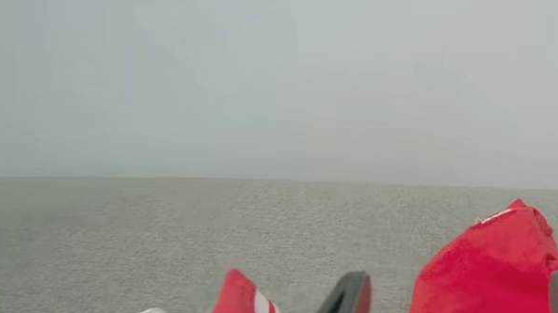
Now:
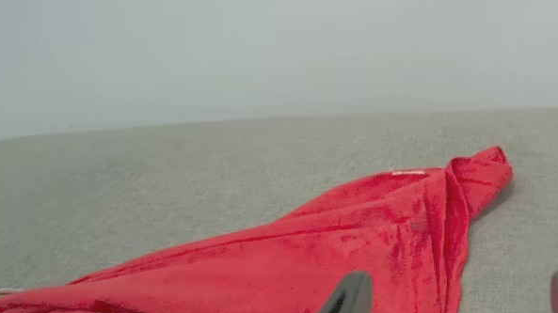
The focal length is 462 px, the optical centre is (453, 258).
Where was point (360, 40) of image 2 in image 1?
[329, 110]
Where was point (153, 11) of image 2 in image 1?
[121, 65]
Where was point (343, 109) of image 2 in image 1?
[307, 174]
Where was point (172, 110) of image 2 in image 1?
[129, 161]
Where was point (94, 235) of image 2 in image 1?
[14, 293]
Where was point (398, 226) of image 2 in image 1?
hidden
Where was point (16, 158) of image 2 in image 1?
out of view
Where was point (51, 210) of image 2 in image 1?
out of view
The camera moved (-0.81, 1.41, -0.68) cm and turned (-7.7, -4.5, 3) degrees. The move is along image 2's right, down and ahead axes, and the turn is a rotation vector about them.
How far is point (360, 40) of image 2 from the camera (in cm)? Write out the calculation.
In image 1: (329, 110)
Lens distortion: small
Corrected for the turn = (329, 110) rotated by (7.7, 4.5, -3) degrees = (352, 48)
Disparity in x = 352 - 360 = -8 px, too small to triangulate
Estimated depth ≈ 57.4 cm
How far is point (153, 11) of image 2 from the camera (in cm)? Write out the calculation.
In image 1: (121, 65)
Lens distortion: too large to triangulate
Estimated depth ≈ 57.0 cm
